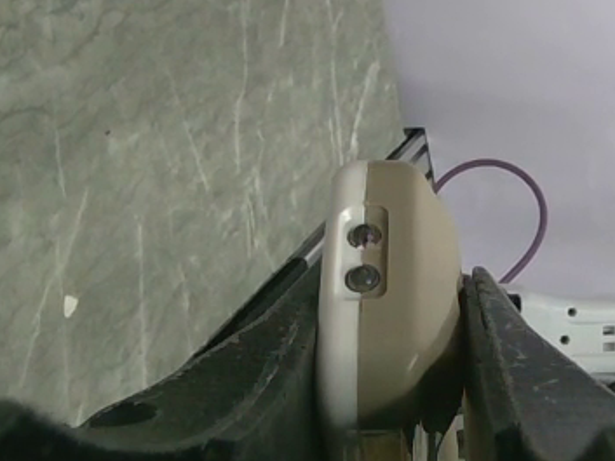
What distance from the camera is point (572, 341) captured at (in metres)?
0.466

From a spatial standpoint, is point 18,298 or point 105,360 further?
point 105,360

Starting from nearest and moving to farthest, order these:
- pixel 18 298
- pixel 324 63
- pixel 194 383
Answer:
pixel 194 383, pixel 18 298, pixel 324 63

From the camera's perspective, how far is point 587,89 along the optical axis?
0.670m

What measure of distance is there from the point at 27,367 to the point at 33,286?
0.115 ft

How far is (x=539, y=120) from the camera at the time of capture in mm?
705

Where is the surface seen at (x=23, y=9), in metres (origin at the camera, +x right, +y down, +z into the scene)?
(-0.121, -0.097, 0.346)

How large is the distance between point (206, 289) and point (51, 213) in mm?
120

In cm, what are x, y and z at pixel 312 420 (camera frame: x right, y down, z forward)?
(0.1, 2.5, 10.4)

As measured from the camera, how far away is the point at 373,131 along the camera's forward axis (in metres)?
0.667

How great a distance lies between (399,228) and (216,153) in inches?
14.29

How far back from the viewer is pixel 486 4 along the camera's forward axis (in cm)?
67.0

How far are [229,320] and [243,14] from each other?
0.638 ft

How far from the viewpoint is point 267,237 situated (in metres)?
0.516

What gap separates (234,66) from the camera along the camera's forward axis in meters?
0.482

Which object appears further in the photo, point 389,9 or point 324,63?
point 389,9

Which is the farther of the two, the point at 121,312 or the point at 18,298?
the point at 121,312

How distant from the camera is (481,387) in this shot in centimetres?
8.7

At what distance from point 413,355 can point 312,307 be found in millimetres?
20

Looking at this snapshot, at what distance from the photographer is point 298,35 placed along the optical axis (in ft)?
1.808

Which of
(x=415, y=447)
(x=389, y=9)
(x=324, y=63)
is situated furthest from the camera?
(x=389, y=9)

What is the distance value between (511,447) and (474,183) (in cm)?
72.9

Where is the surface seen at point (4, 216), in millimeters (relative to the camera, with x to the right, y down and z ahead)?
(-125, -7, 341)
